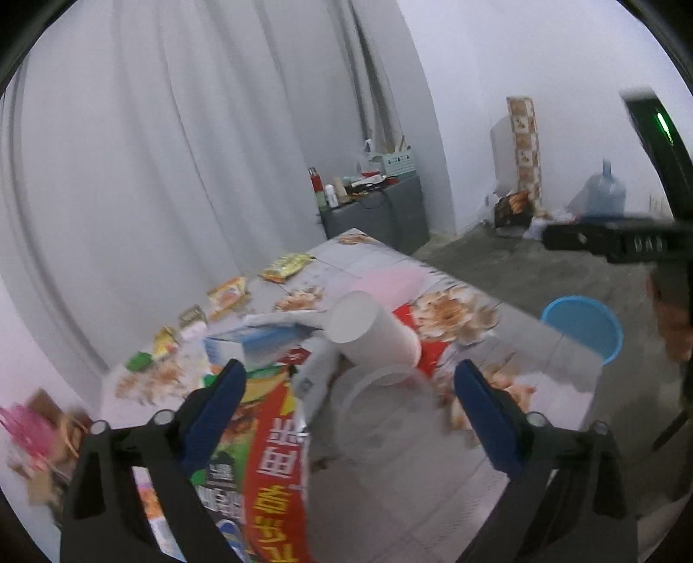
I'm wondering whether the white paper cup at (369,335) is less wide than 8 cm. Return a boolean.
true
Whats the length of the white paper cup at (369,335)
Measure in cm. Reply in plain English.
Estimated 9.0 cm.
